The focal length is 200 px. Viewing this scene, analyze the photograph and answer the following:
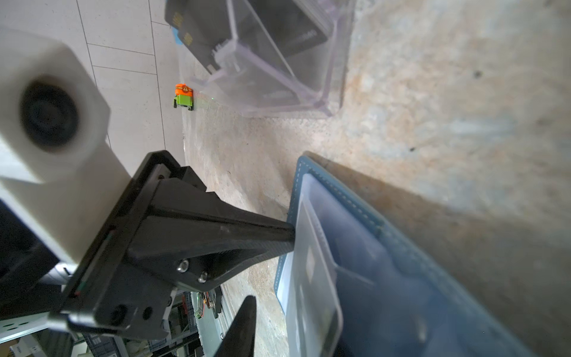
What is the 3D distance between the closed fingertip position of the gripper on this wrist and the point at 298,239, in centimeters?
3.2

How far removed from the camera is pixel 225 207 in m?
0.109

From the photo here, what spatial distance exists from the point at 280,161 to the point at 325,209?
0.178 ft

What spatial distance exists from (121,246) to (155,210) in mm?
21

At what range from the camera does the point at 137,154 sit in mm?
551

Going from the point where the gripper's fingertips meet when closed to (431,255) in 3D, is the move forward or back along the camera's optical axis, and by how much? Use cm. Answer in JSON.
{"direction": "back", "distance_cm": 3.3}

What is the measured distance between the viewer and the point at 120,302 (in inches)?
3.52

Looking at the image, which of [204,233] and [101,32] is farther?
[101,32]

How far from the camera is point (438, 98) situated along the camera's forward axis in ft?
0.181

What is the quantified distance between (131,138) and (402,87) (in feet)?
2.079

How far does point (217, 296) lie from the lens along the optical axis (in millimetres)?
331

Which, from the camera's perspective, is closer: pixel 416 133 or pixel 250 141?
pixel 416 133

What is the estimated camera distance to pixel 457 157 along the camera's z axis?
0.176 feet

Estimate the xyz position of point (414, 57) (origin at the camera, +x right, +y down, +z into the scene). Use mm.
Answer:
(41, -37, 59)

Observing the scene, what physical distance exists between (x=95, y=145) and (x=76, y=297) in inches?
2.39

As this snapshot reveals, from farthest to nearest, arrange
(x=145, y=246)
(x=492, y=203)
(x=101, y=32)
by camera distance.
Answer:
(x=101, y=32), (x=145, y=246), (x=492, y=203)

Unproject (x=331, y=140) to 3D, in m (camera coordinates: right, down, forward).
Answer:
(0.025, -0.021, 0.090)

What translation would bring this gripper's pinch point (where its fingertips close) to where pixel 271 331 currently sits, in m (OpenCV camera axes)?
(-0.002, 0.065, 0.085)

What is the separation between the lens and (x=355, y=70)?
0.075 meters

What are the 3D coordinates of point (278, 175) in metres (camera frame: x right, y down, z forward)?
(0.002, -0.011, 0.135)

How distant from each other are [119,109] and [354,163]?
23.90 inches

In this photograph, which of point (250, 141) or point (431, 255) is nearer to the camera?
point (431, 255)

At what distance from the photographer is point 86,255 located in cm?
9.4

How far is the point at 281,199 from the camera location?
0.135 metres

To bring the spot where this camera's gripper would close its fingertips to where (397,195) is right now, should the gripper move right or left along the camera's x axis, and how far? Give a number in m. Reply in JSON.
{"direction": "right", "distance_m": 0.043}

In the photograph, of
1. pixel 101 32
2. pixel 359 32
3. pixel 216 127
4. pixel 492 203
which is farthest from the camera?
pixel 101 32

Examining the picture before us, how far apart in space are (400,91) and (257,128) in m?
0.105
